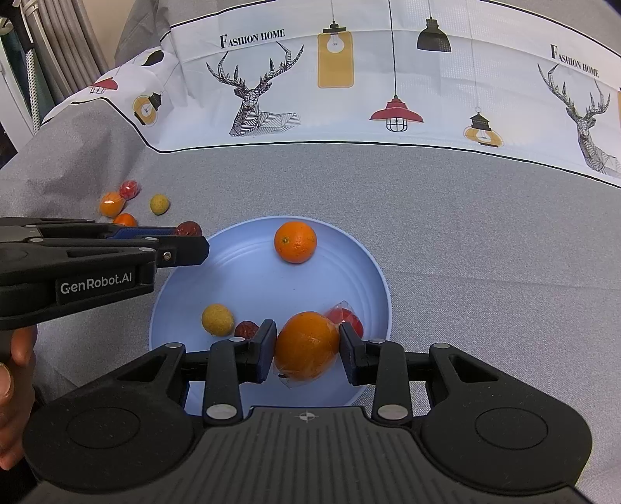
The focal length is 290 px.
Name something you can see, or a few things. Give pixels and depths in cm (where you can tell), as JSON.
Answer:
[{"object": "yellow ball-shaped fruit", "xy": [217, 319], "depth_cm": 22.4}, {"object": "wrapped red fruit", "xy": [346, 316]}, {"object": "plate", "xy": [241, 271], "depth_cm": 27.2}, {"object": "plastic-wrapped orange", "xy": [307, 346], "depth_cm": 12.9}]

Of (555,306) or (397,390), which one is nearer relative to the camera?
(397,390)

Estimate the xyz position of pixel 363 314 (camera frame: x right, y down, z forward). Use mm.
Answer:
(43, 43, 224)

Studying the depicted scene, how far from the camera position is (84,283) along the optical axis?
3.10 inches

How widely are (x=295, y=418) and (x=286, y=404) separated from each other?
155 millimetres

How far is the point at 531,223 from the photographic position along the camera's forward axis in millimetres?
254

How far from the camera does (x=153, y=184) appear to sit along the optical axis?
0.405 m

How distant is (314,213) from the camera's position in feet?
1.027

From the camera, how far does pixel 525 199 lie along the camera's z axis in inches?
10.81

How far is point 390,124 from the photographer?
0.388 metres

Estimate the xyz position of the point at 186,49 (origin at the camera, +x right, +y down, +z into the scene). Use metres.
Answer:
(-0.247, -0.429, 0.438)

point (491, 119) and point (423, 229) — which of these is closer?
point (423, 229)

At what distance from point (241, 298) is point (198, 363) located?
0.172 m

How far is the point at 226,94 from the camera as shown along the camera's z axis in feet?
1.575

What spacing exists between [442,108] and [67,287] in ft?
1.600

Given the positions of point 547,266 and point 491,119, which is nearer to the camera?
point 547,266

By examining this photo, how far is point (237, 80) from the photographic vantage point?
1.540 feet

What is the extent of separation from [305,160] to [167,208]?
198 mm
